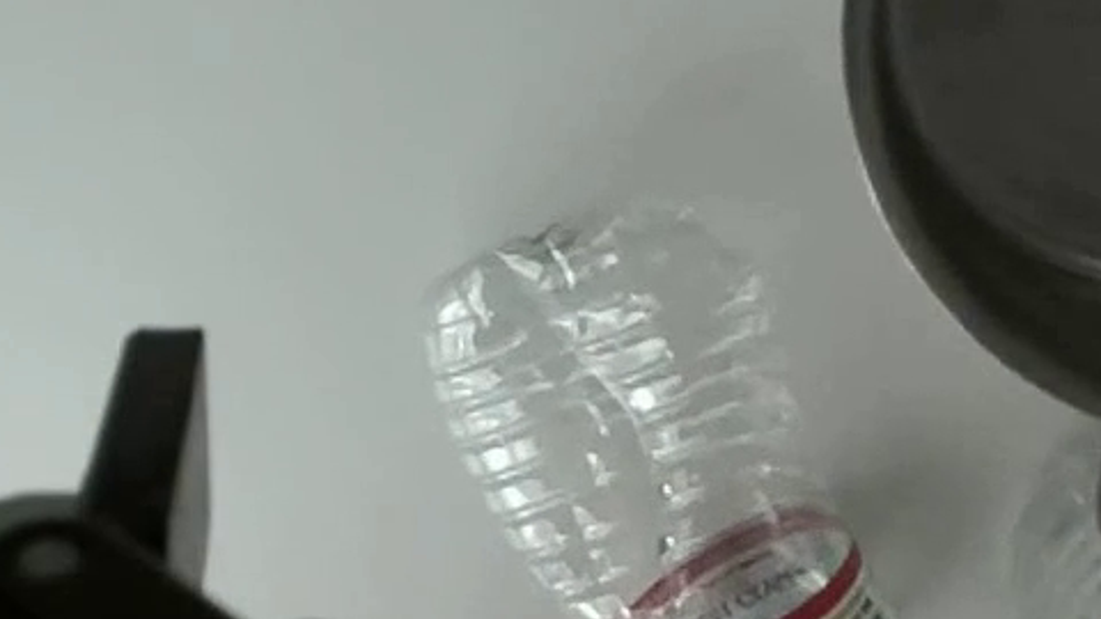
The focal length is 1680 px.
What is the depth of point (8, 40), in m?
0.424
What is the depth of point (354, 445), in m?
0.430
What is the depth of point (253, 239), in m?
0.423
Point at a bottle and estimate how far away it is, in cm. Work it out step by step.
Position in the image: (608, 384)
Opposite edges: (532, 570), (801, 458)
Size in pixels = √((801 − 532)² + (570 − 458)²) = 291 px
Physical size ≈ 6.5 cm
Depth = focal length × physical size / size in pixels = 1680 × 6.5 / 291 = 37.5 cm
